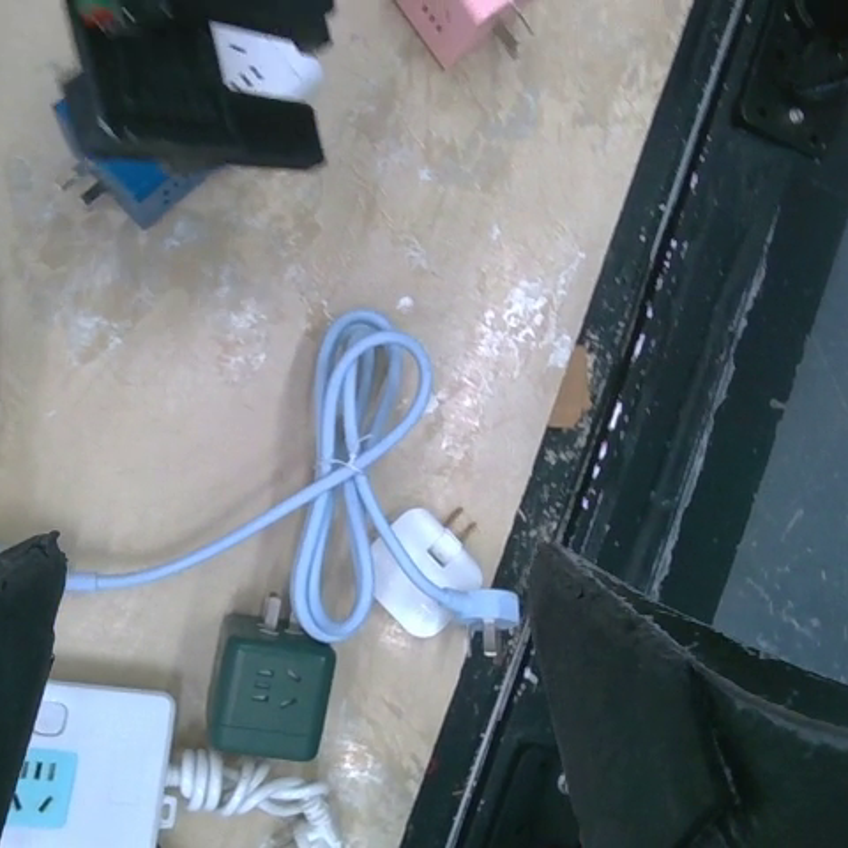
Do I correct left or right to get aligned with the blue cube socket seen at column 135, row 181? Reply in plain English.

With respect to the fingers, the blue cube socket seen at column 135, row 181 is located on the left.

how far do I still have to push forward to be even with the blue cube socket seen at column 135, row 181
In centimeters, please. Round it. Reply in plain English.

Only counting the approach direction, the blue cube socket seen at column 135, row 181 is forward of the fingertip plane by 24 cm.

